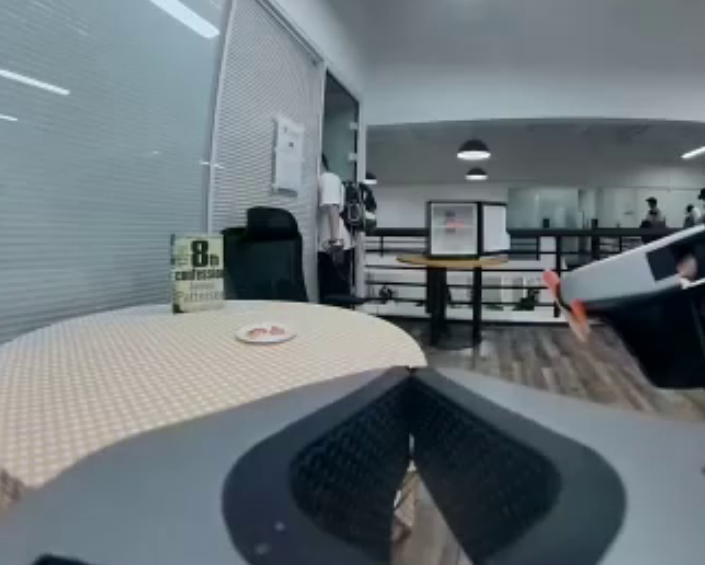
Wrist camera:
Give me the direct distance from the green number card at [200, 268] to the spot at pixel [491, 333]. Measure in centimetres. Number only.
263.9
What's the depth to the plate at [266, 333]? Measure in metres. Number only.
0.877
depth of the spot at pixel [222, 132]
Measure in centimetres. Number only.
147.9
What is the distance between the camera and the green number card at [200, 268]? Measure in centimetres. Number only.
107.0
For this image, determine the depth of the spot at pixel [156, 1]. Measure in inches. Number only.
37.1
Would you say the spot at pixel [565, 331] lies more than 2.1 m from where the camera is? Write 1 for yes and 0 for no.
1
